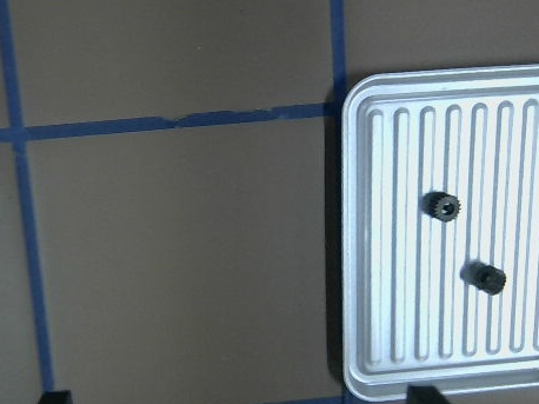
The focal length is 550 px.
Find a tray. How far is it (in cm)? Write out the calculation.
Pixel: (473, 137)
Edges: (456, 70), (456, 391)
Span in the image = 391 − 70 = 321 px
True span ≈ 26.2 cm
Depth = focal length × true span / span in the image = 550 × 26.2 / 321 = 44.9 cm
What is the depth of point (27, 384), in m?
0.441
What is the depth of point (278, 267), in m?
0.434
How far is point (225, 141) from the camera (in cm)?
41.3
